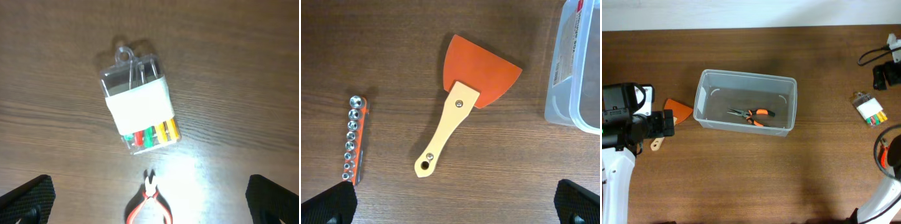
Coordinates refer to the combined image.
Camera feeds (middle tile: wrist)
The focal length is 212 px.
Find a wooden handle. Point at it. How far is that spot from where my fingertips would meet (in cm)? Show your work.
Where the fingertips would meet: at (454, 192), depth: about 9.5 cm
Wooden handle: at (466, 97), depth: about 26.4 cm
Forward = object depth - fingertip depth = 26.4 - 9.5 = 16.9 cm
Right of the fingertips: about 1.3 cm
Down from the fingertips: about -5.8 cm
Distance = sqrt(forward^2 + right^2 + down^2) = sqrt(16.9^2 + 1.3^2 + (-5.8)^2) = 17.9 cm
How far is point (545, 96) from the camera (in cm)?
27.6
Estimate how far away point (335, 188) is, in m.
0.083
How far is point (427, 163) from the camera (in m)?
0.266
